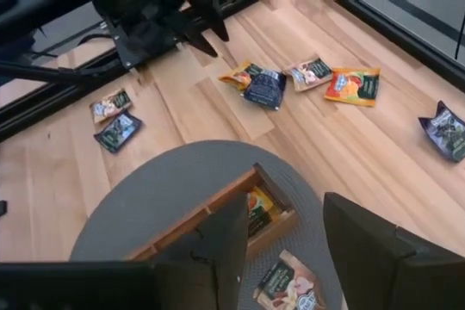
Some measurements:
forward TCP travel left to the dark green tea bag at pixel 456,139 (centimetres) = 25.2
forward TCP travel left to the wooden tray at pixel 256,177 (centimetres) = 22.5
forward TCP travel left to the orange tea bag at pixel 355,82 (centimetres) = 35.7
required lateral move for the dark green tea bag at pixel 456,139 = right
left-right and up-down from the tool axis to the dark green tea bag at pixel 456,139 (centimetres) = right 24.4 and down 5.0
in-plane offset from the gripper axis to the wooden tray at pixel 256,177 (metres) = left 0.018 and down 0.093
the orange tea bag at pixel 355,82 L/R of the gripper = right
